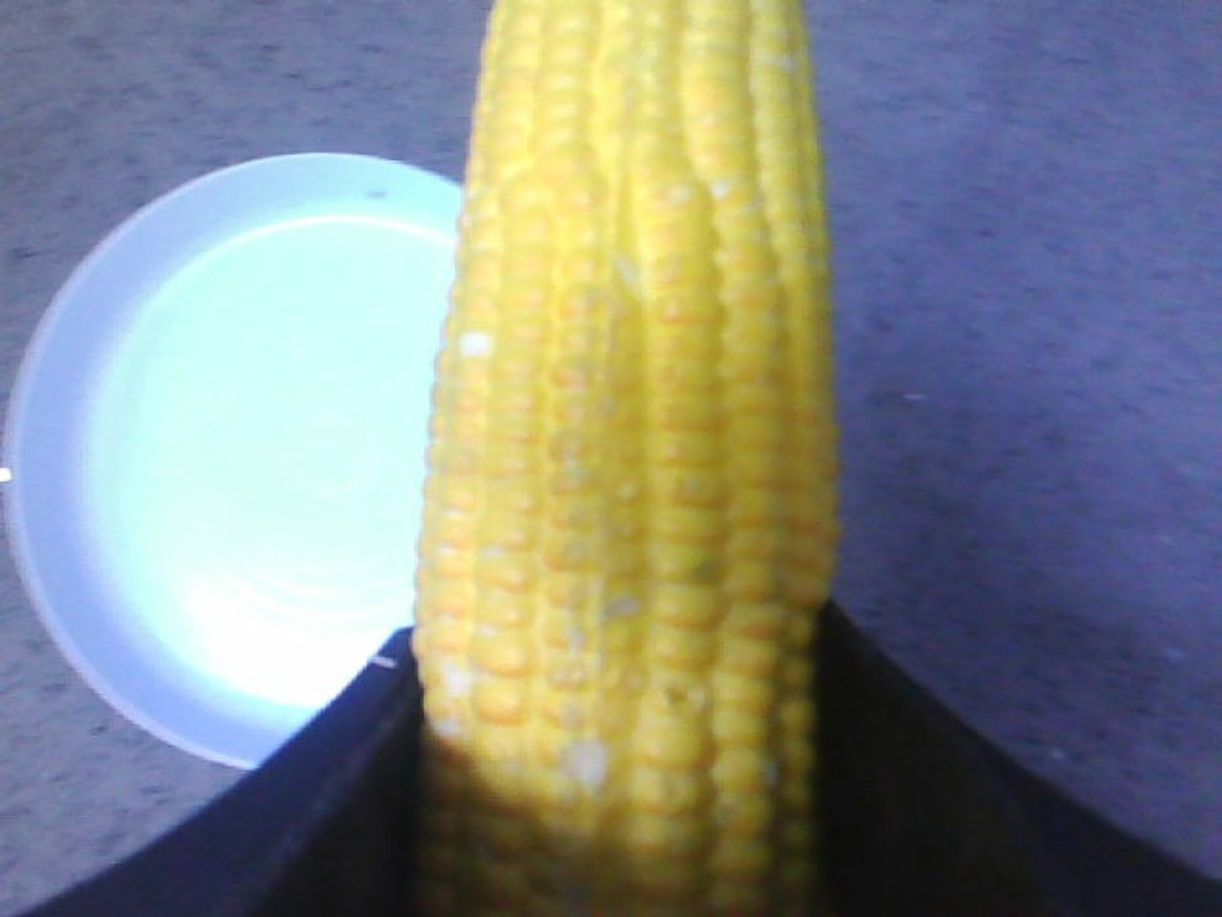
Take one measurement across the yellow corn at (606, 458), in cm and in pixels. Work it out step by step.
True size ≈ 4.1 cm
Edges: (428, 458), (835, 458)
Apparent size = 835 − 428 = 407 px
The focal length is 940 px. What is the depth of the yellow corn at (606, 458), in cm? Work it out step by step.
Depth = focal length × true size ÷ apparent size = 940 × 4.1 ÷ 407 = 9.5 cm
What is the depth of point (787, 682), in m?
0.088
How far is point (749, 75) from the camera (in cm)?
9.6
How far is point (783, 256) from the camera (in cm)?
9.3
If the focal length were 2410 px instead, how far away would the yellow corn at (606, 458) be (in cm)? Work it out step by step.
Depth = focal length × true size ÷ apparent size = 2410 × 4.1 ÷ 407 = 24.3 cm
